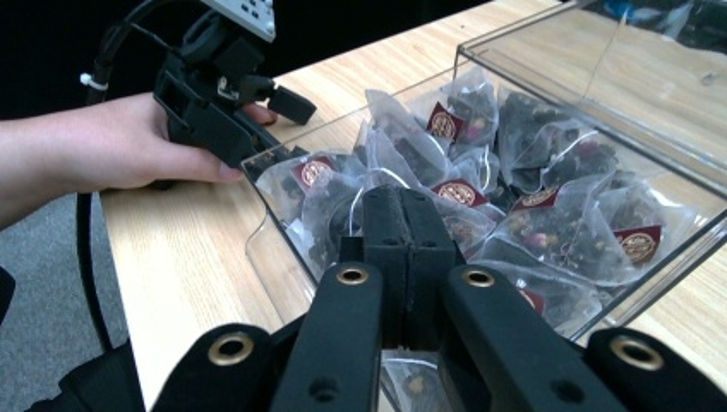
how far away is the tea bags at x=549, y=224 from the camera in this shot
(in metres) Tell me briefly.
The range from the camera to the tea bags at x=549, y=224 is 0.147 m.

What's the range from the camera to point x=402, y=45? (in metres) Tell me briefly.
Seen from the camera, point x=402, y=45 lies at a depth of 0.450 m.

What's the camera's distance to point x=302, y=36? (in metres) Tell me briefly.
Seen from the camera, point x=302, y=36 lies at a depth of 1.065 m.

